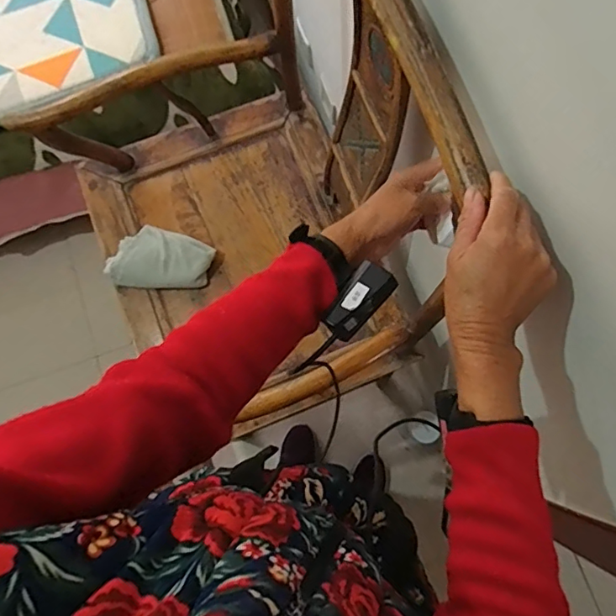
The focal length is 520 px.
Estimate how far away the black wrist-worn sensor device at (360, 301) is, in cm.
44.8
